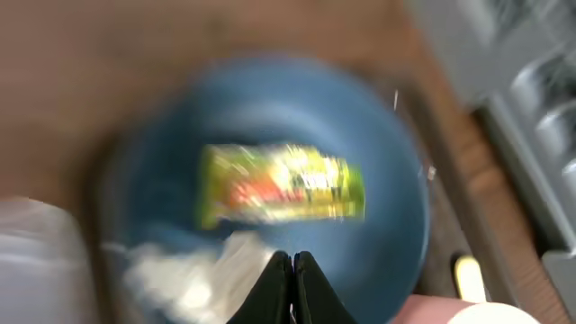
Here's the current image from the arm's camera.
**Question:** Tell me how far into the scene the blurred crumpled white tissue at 199,279 sits, measured from the camera. Reply in plain English.
**Answer:** It's about 20.8 cm away.

**Question:** How far from the blurred crumpled white tissue at 199,279 is point 560,221? Reply in plain English.
**Answer:** Around 29.3 cm.

**Question:** how far apart point 446,25 and point 362,22
Reply in plain English.
**Answer:** I get 8.0 cm.

**Question:** How far away from the viewer does point 152,51 sit? Reply in plain English.
**Answer:** It's 25.1 cm away.

**Question:** Is it more than 70 cm from the camera to point 362,22?
**Answer:** No

**Question:** Let me check the distance from point 531,27 to point 409,282. Reply in plain English.
**Answer:** About 20.8 cm.

**Question:** I need to know if point 560,221 is closer than 10 cm to the camera.
**Answer:** No

